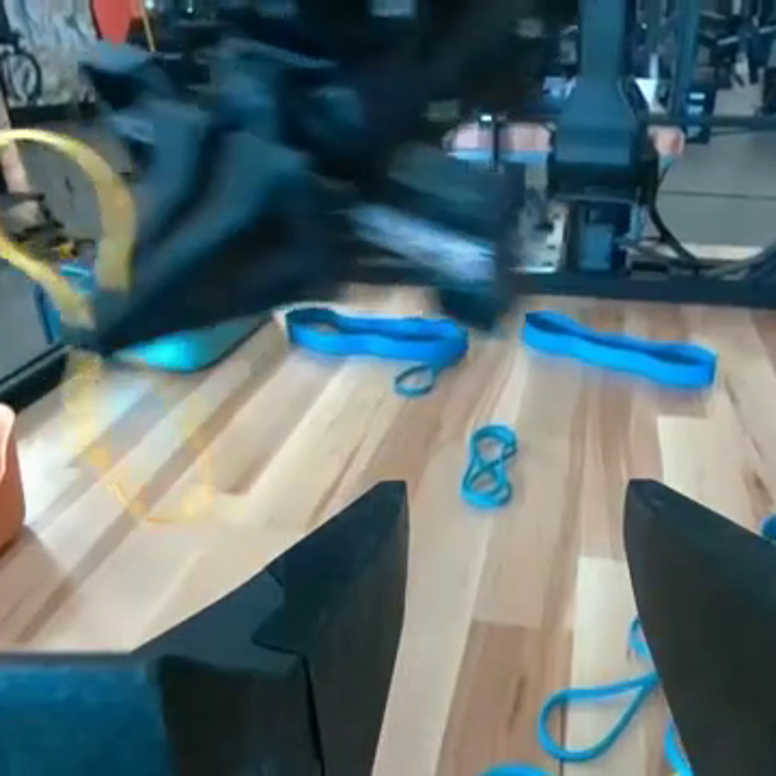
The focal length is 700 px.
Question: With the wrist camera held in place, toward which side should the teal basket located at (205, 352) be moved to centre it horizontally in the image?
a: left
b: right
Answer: b

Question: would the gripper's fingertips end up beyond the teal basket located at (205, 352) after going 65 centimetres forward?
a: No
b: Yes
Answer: b

